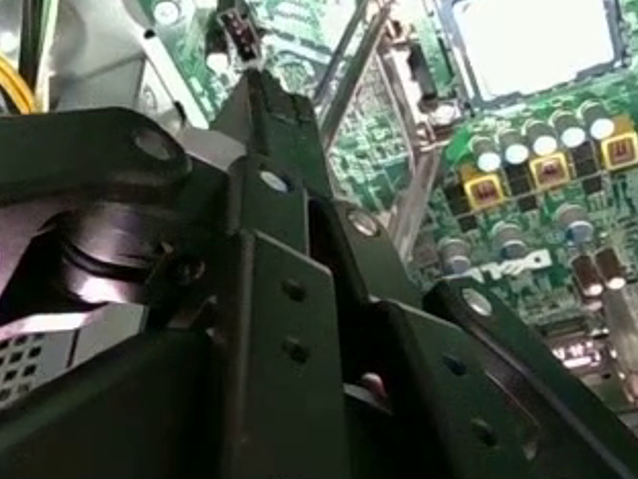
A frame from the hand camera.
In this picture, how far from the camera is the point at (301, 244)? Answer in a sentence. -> The camera is 0.110m from the point at (301, 244).
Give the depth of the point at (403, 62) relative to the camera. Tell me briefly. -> 0.208m from the camera.
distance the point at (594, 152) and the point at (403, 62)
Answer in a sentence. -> It's about 0.064m.
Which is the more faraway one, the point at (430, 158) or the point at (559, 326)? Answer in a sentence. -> The point at (559, 326) is the farther one.
